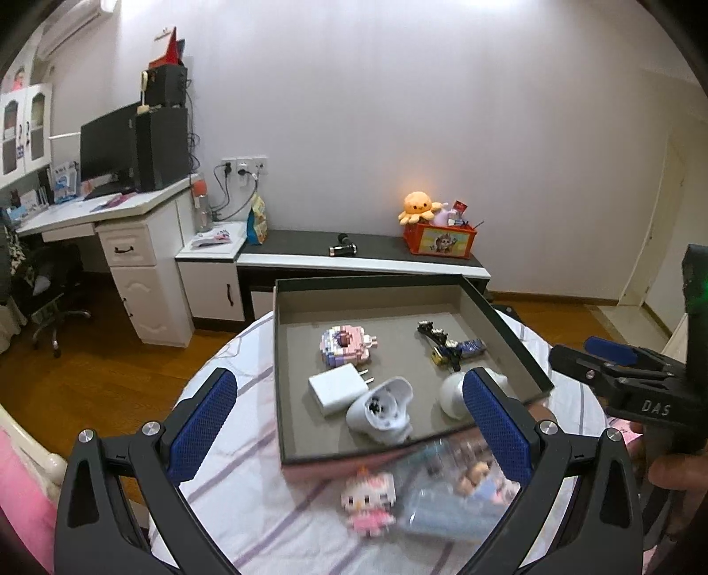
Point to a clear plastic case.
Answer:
(452, 496)

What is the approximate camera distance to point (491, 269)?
5.270 ft

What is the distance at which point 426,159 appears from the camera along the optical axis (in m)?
1.226

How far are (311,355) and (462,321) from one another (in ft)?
0.756

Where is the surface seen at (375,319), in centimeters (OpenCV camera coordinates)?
(3.9, 3.9, 37.8)

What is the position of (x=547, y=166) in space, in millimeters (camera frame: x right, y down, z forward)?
(1224, -761, 1210)

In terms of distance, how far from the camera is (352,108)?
1072 mm

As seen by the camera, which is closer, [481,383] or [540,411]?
[481,383]

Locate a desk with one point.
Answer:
(102, 212)

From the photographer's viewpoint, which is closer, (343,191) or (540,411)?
(540,411)

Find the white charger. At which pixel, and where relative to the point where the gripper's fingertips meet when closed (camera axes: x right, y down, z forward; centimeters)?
(337,389), offset (-0.9, 6.0, 12.1)

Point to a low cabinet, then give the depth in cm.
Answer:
[363, 261], 116.5 cm

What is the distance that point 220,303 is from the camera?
1.189 metres

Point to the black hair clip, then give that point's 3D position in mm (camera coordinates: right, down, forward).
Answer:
(438, 339), at (112, 59, 320)

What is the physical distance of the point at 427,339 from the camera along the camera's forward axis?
353mm

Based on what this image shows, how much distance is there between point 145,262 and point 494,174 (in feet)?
5.758

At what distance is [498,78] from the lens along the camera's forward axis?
94.3 cm

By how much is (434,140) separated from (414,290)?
1130 mm

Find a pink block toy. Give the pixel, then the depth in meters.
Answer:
(345, 347), 0.294 meters

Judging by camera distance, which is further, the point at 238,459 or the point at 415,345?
the point at 415,345

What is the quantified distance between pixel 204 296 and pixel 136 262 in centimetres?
37.9

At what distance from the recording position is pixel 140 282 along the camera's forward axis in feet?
2.994

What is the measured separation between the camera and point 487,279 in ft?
3.933
